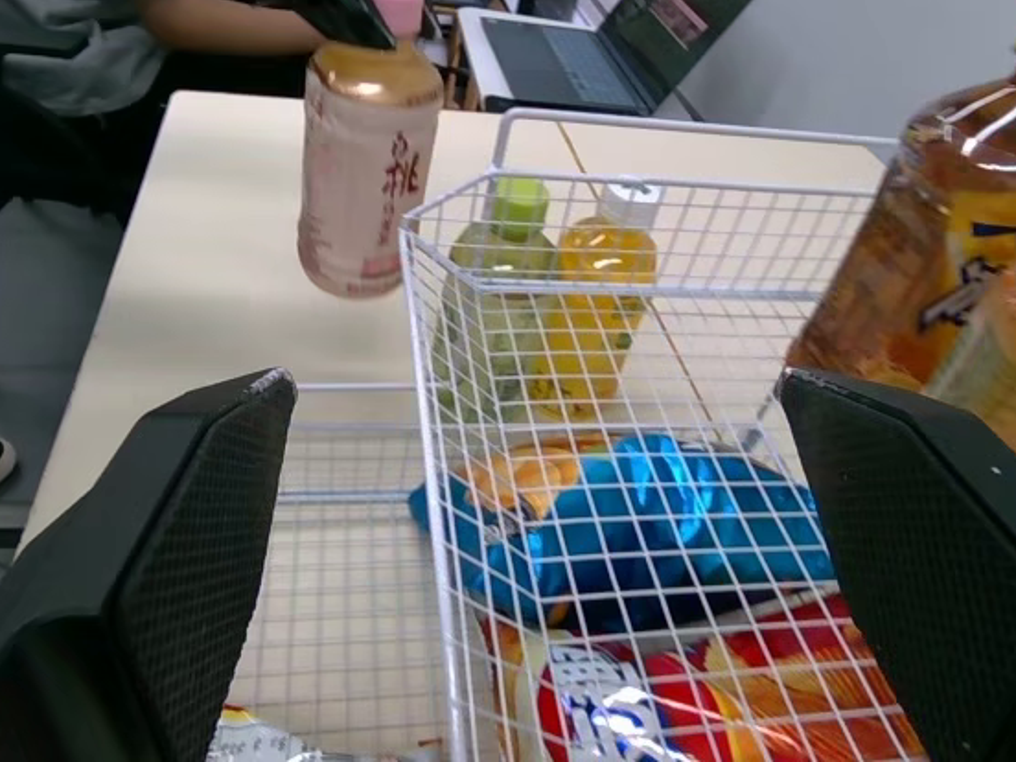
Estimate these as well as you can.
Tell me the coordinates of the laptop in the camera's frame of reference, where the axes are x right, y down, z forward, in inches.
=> (8.1, -15.9, 44.5)
